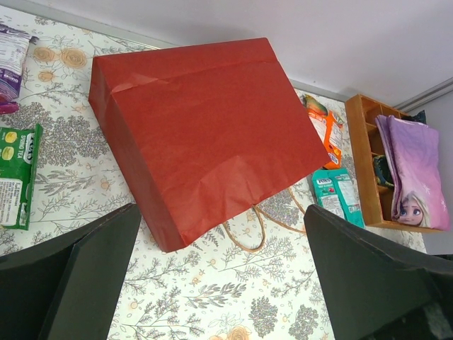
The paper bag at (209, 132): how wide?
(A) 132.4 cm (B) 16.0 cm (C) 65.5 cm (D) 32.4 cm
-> (D) 32.4 cm
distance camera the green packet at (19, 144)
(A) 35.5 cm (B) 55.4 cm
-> (A) 35.5 cm
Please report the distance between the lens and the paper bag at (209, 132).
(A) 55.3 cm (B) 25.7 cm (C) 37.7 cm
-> (C) 37.7 cm
